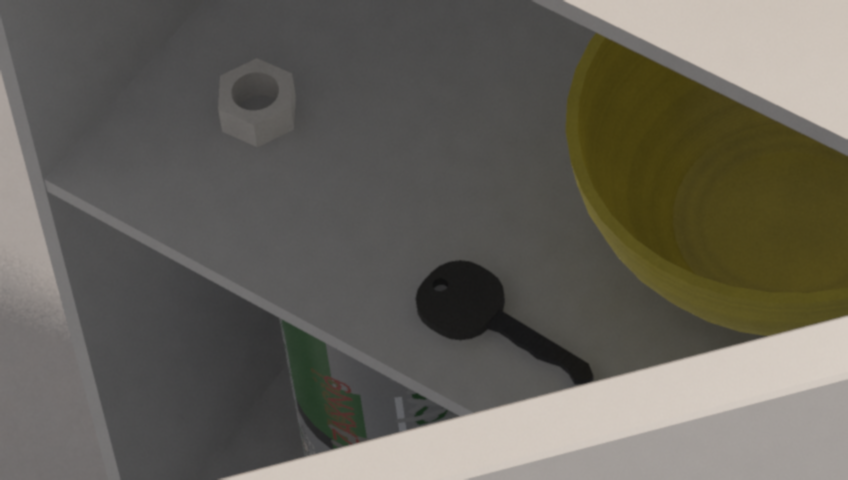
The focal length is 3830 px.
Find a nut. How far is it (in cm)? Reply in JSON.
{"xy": [250, 86], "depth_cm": 102.2}
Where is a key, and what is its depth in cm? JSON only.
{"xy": [483, 312], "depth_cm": 97.6}
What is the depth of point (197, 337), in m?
1.14
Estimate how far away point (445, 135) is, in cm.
101.3
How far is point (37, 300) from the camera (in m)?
1.46
